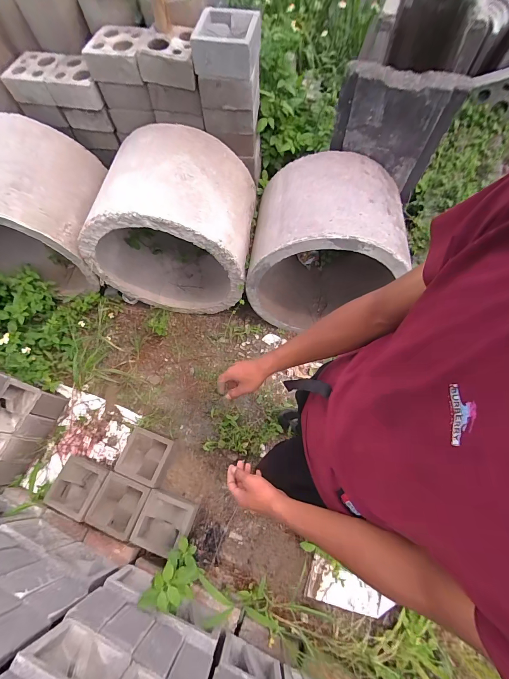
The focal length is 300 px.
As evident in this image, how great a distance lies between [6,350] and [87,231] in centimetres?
69.5

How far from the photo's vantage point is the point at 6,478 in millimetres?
1260

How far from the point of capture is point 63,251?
1.252 meters

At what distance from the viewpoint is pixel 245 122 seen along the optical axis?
1177mm

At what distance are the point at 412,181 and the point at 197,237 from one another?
3.323 feet

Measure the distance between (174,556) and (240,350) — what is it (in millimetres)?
909

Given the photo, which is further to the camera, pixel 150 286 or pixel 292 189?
pixel 150 286

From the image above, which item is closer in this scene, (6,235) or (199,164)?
(199,164)

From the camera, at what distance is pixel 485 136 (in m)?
1.536

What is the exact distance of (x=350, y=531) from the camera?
43.3 centimetres

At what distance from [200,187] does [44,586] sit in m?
1.389

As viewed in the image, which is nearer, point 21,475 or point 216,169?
point 216,169

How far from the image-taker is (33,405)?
4.288 ft

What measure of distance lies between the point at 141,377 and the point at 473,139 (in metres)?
2.086

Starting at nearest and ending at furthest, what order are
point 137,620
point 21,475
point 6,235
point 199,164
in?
point 137,620, point 199,164, point 21,475, point 6,235

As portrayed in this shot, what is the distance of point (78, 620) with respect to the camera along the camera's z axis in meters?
0.776

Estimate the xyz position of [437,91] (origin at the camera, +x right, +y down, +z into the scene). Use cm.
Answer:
(61.4, -83.2, 100.0)

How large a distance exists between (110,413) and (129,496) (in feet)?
1.361

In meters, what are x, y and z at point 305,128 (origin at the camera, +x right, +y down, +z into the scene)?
(0.248, -1.023, 1.441)

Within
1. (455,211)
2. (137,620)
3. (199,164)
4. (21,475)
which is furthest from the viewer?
(21,475)

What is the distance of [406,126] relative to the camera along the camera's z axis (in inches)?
43.58

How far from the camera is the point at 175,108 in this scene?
1109mm

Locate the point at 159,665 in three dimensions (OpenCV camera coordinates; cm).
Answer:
(-24.4, 83.6, 76.4)
